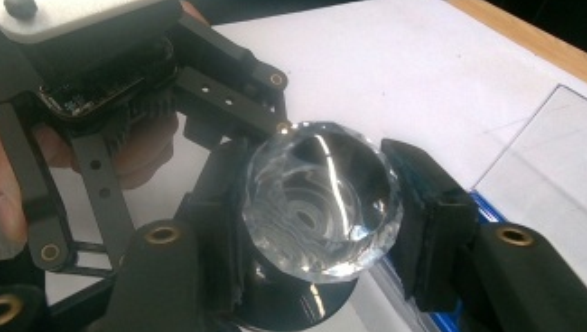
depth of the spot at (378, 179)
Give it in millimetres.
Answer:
88 mm
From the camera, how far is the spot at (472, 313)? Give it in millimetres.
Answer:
71 mm
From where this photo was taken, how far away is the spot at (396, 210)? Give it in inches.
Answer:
3.4 in
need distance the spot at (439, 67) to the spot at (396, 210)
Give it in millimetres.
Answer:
365 mm
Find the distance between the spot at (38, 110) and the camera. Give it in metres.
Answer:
0.133 m
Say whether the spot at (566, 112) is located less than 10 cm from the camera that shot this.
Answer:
no
